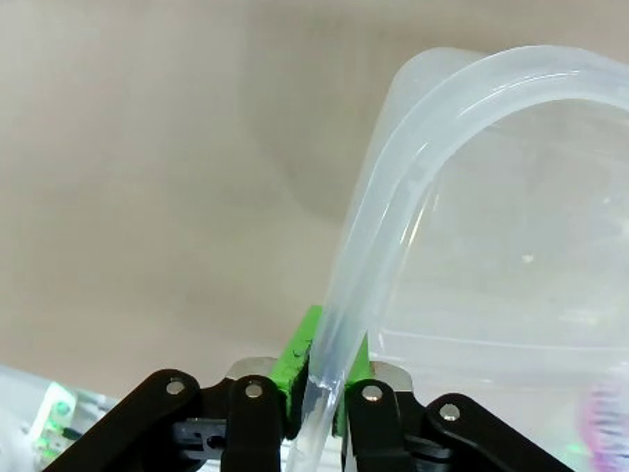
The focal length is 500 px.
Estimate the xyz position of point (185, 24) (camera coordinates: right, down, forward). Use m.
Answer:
(-0.069, -0.113, 0.247)

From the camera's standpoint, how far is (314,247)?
0.31 m

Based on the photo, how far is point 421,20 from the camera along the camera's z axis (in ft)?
0.83

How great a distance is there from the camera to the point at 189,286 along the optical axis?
314 mm

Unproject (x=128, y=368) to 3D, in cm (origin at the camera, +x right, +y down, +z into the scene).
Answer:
(-13.4, 9.8, 34.1)

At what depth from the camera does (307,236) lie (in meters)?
0.30

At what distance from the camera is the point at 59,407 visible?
0.49 meters

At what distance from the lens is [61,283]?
309 millimetres

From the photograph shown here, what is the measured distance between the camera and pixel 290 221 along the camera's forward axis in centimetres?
29.9

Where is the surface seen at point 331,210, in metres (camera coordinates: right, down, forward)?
(0.010, -0.015, 0.297)

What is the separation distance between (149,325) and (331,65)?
0.674 feet

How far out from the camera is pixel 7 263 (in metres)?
0.30

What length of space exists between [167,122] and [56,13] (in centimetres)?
9.3

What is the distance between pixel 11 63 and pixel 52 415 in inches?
15.68

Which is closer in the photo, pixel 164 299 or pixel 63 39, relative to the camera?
pixel 63 39

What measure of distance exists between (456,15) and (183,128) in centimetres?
16.5

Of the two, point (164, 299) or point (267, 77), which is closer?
point (267, 77)

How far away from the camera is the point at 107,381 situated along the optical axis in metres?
0.34

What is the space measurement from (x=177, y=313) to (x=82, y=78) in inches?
6.32

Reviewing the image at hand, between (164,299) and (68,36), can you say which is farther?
(164,299)

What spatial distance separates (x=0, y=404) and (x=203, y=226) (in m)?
0.33
